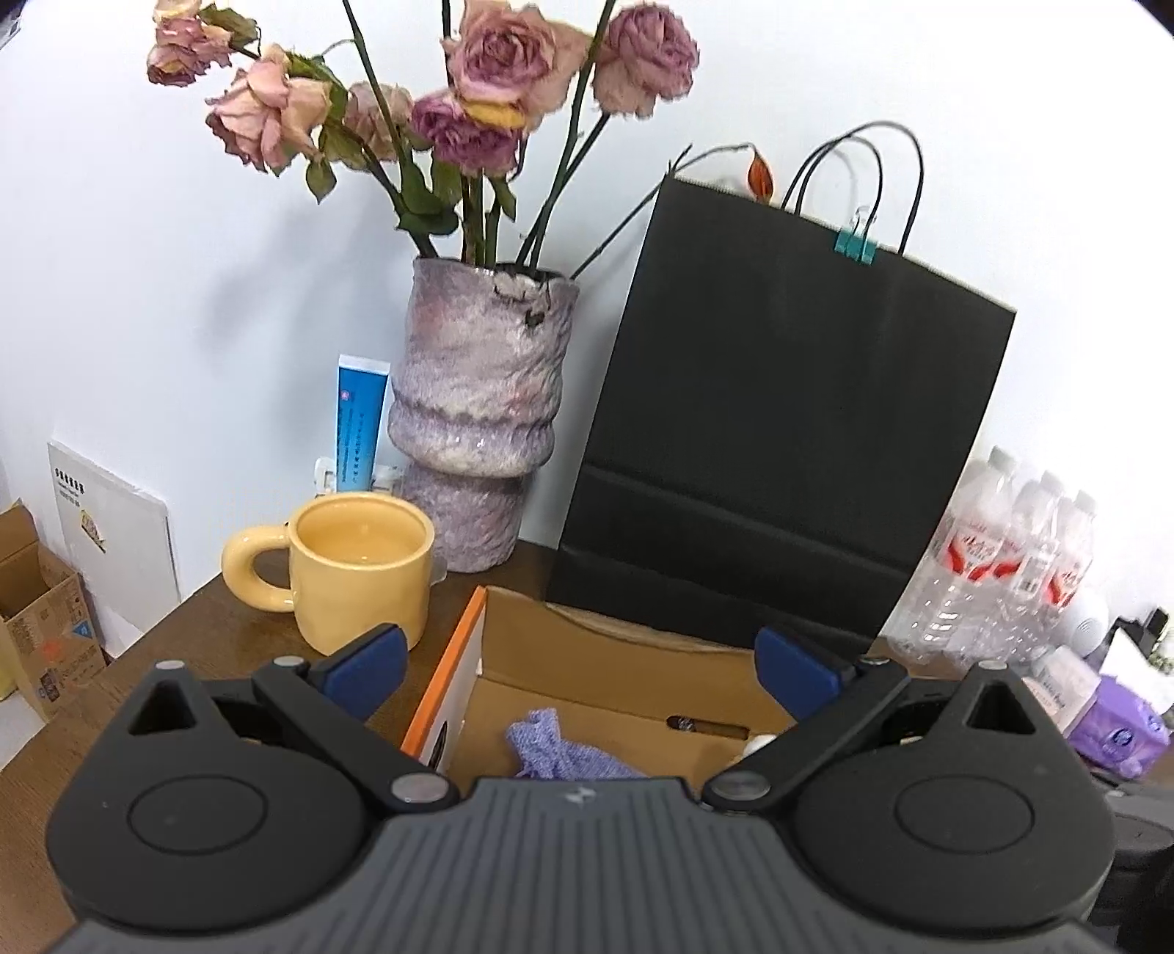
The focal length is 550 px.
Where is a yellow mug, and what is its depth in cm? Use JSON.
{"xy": [389, 568], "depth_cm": 29.8}
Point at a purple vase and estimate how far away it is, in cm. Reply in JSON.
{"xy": [478, 376], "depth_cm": 35.8}
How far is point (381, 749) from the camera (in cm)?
6.7
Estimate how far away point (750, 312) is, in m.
0.315
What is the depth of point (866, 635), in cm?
36.7
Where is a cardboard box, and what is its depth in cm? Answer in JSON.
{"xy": [617, 680], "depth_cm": 32.4}
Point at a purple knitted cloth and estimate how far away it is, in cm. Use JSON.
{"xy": [544, 753], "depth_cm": 24.3}
